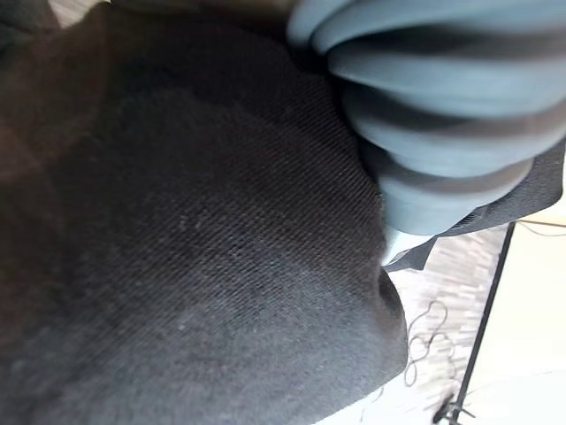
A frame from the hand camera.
Operator: What depth does the camera see the surface at (344,175) at, in cm?
Robot: Somewhere near 6.3cm.
Operator: If I'm looking through this camera, how far away is the surface at (335,198), in cm?
Robot: Close to 6.2cm.
Operator: Give an estimate of the distance between the surface at (344,175) and the surface at (335,198). (in cm)
Robot: Best guess: 0.6cm.
Operator: Estimate how far from the lens the surface at (233,387) is. (in cm)
Robot: Looks like 6.2cm.
Operator: I'd like the distance from the camera to the surface at (34,272). (in cm)
Robot: 4.8cm or so.
Operator: Camera distance of the surface at (111,300), in cm?
Robot: 4.9cm or so.
Operator: What's the camera depth reading for the surface at (210,157), in cm?
Robot: The surface at (210,157) sits about 5.5cm away.
Operator: What's the depth to the surface at (143,145), in cm?
Robot: It's 5.5cm away.
